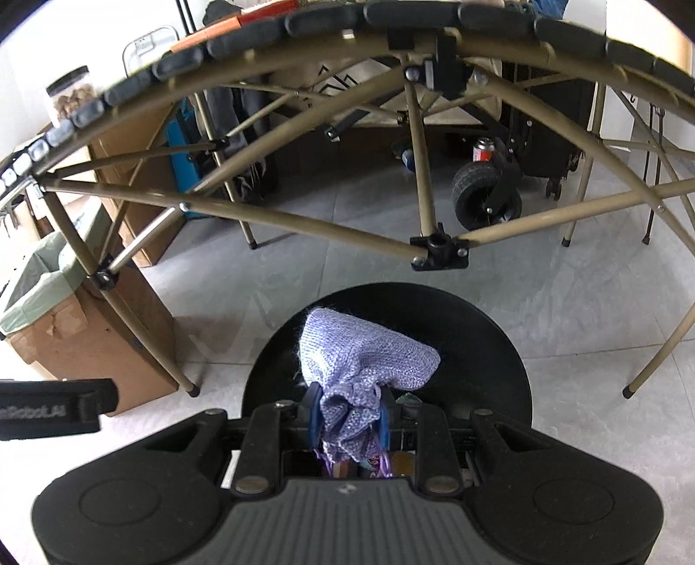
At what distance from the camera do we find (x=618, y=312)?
21.14 inches

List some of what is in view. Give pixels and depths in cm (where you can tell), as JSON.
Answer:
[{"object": "round black bin", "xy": [491, 347], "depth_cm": 25.8}, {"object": "lilac mesh pouch", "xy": [360, 360]}, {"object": "wheeled cart", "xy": [486, 195], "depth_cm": 67.5}]

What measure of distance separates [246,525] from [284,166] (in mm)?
1282

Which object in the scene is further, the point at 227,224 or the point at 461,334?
the point at 227,224

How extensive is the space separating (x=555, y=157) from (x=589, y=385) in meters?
0.65

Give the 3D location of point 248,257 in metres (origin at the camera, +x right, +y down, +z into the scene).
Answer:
(-0.262, -0.145, 0.800)

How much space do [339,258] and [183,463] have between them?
0.71 m

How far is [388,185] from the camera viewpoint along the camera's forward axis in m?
0.95

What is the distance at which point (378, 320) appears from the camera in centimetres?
31.7

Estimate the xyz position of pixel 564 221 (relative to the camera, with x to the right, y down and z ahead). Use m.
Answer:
(0.177, -0.076, 0.217)

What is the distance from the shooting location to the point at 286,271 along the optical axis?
74.0 centimetres

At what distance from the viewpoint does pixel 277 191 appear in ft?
3.33

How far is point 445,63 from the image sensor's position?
13.5cm

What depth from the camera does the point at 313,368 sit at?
0.14m

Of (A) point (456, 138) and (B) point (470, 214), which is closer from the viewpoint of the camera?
(B) point (470, 214)

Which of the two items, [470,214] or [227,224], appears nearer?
[470,214]

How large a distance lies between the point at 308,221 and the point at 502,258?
58.6 cm

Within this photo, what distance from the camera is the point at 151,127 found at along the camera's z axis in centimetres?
66.4
